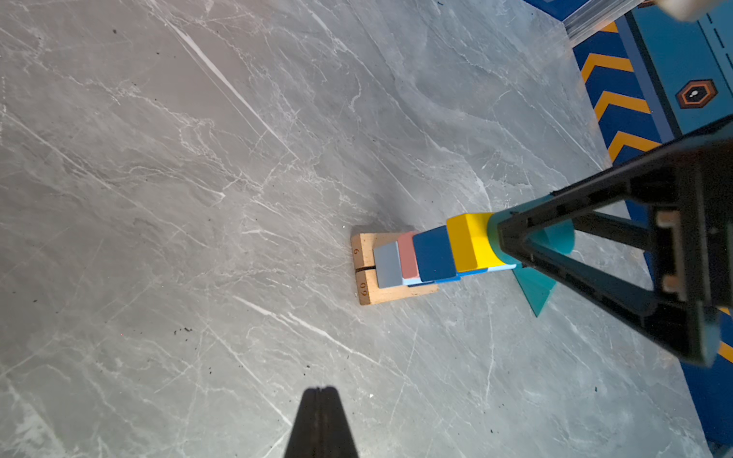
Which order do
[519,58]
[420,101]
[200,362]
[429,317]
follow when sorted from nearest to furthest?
1. [200,362]
2. [429,317]
3. [420,101]
4. [519,58]

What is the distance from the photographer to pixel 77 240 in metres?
0.16

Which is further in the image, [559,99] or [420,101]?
[559,99]

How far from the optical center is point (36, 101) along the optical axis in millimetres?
164

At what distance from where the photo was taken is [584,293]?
151 mm

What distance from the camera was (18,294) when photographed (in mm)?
144

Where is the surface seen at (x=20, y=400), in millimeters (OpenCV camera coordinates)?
(-168, 78, 137)

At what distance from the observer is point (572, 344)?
42.0cm

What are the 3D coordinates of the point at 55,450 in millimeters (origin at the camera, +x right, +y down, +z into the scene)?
(-152, 102, 141)

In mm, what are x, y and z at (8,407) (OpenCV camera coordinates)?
(-171, 80, 134)

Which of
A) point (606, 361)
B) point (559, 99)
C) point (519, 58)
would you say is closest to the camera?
point (606, 361)

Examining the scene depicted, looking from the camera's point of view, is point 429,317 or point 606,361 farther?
point 606,361

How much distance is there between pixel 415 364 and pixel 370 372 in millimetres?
45

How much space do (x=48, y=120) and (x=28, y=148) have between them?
0.77 inches

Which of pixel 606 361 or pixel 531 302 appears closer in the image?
pixel 531 302

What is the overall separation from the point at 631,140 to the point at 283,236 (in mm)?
728

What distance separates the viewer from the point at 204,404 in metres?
0.18

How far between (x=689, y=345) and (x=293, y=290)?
19.2 cm

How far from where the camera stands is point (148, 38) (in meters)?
0.21

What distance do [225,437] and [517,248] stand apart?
0.19m

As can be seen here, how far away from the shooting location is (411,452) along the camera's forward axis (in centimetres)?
25.9

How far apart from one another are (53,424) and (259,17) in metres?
0.30

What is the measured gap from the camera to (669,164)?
4.52 inches
